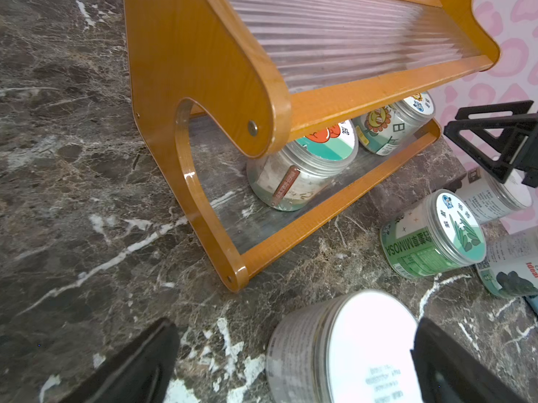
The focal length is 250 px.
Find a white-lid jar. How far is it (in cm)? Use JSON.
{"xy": [287, 176], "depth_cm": 21.7}
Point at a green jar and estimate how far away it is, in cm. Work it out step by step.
Pixel: (434, 236)
Edges: (390, 263), (474, 217)
Apparent span = sqrt((474 - 390)**2 + (263 - 217)**2) = 96 px
Physical span ~ 11.1 cm
Depth = focal length * physical span / apparent span = 250 * 11.1 / 96 = 28.9 cm
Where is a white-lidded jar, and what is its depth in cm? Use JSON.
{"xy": [531, 264], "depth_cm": 34.3}
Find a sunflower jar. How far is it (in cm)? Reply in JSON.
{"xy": [395, 121], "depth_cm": 33.9}
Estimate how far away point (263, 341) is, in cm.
21.6
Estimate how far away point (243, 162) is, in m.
0.28
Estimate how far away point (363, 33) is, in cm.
21.7
